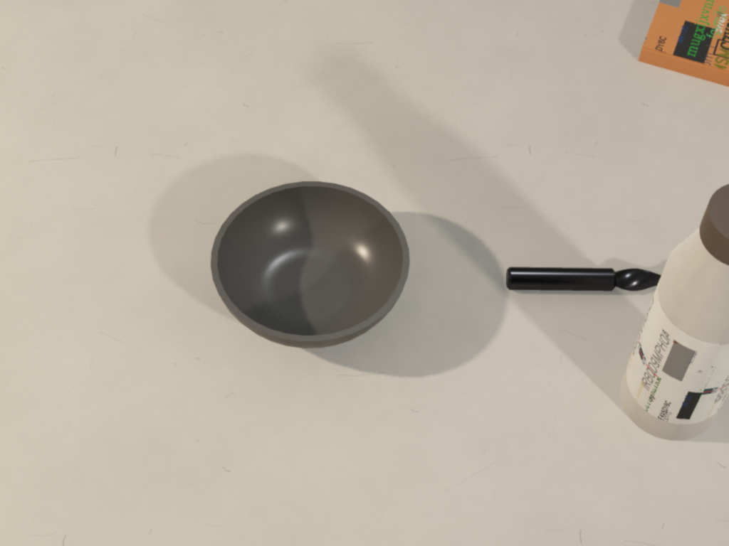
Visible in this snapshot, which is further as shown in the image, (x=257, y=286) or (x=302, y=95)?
(x=302, y=95)

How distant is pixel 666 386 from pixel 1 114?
1.198 feet

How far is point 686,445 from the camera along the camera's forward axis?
1.718 feet

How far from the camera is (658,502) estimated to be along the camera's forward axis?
0.508 metres

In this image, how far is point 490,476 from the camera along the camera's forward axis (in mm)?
513

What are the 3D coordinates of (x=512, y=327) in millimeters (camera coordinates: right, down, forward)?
(68, 25, 558)

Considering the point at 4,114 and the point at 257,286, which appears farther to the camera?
the point at 4,114

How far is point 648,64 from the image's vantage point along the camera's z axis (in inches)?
25.97

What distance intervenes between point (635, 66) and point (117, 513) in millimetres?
365

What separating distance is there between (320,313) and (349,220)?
49 mm

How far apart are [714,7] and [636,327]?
218 millimetres

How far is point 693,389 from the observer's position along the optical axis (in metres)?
0.489

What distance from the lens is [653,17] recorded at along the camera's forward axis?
667 millimetres

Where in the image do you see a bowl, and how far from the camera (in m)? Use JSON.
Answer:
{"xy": [310, 264], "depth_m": 0.572}

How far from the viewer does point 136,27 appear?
669 mm

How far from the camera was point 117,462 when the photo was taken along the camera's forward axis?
1.687 feet

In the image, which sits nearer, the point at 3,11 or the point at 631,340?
the point at 631,340

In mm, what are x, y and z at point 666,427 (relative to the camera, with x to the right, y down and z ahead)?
(130, 66, 517)
